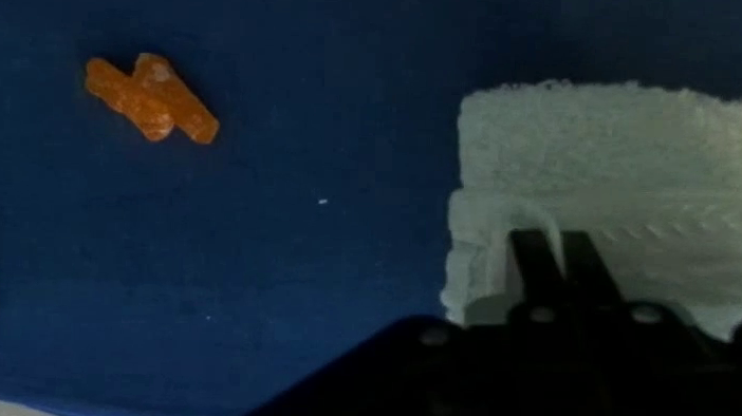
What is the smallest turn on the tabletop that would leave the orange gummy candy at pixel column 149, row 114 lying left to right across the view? 32 degrees
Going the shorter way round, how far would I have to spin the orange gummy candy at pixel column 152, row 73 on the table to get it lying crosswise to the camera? 45 degrees
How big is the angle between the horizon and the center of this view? 61 degrees
